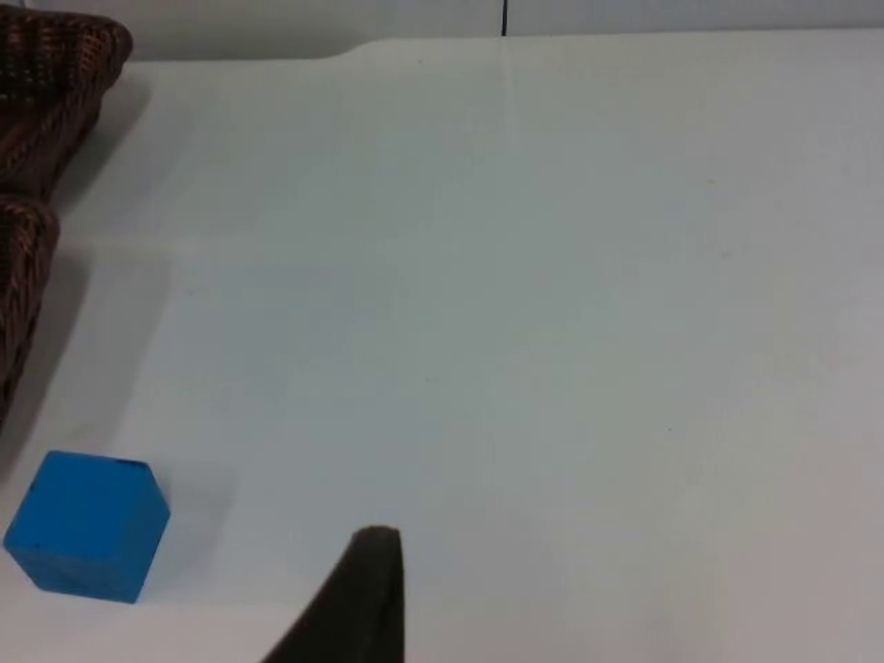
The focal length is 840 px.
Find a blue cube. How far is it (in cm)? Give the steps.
Position in the image: (90, 521)
Opposite edges: (62, 592), (112, 459)
Size in pixels = sqrt((112 - 62)^2 + (592 - 459)^2) = 142 px
Actual size: about 6.7 cm
Distance = focal length * actual size / size in pixels = 840 * 6.7 / 142 = 39.6 cm
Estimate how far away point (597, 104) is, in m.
0.66
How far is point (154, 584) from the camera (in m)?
0.41
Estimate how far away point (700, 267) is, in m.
0.55
